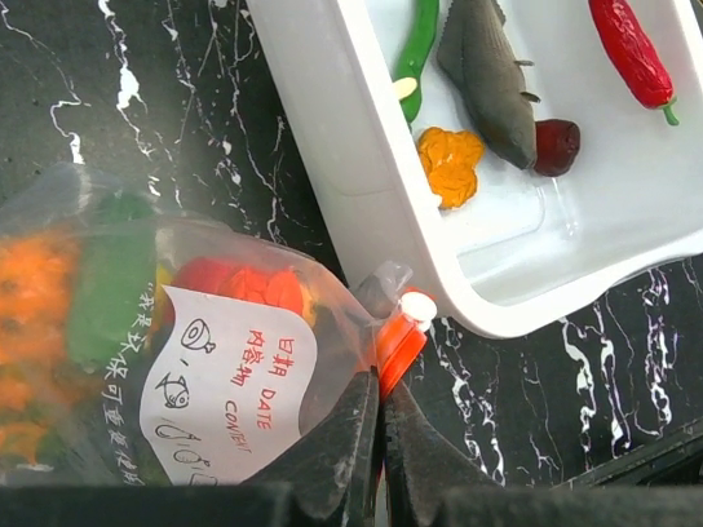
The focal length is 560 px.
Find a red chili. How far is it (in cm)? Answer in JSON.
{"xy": [628, 45], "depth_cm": 40.3}
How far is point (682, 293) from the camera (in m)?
0.611
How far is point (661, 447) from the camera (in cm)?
55.2
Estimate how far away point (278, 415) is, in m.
0.160
